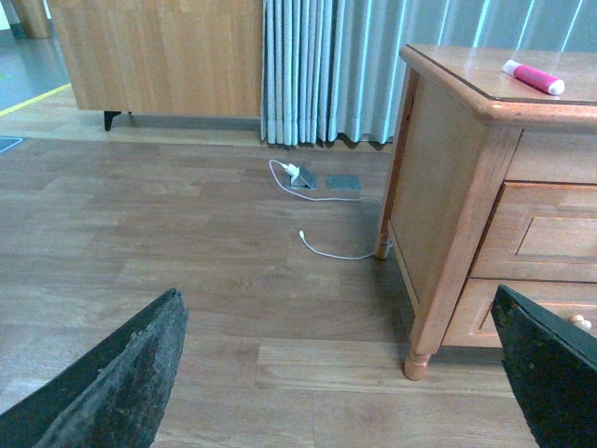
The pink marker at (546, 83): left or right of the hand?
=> right
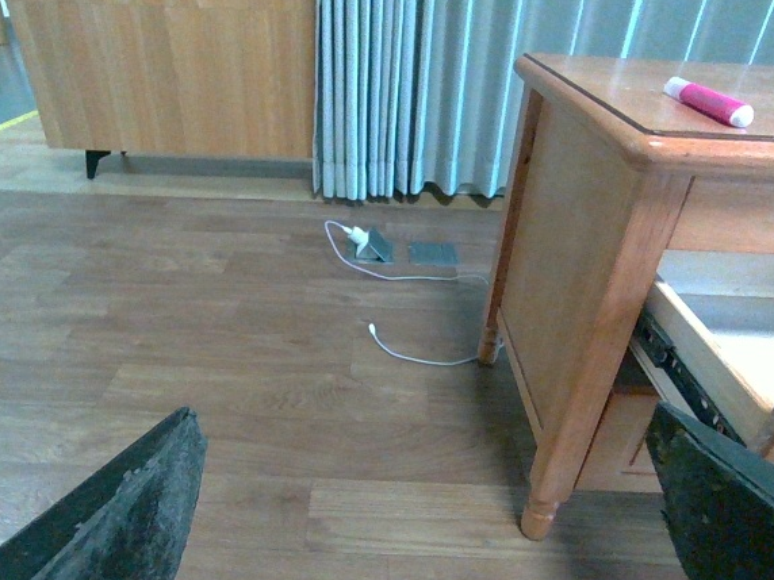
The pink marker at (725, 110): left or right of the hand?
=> right
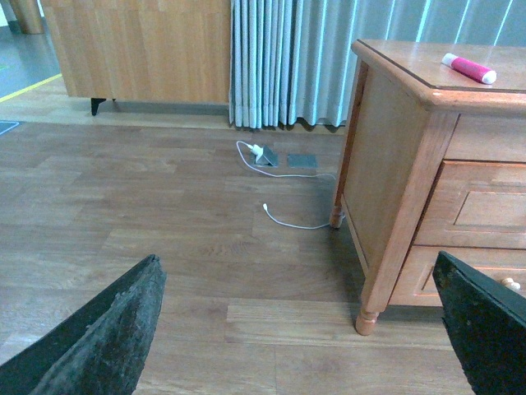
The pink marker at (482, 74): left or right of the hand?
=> right
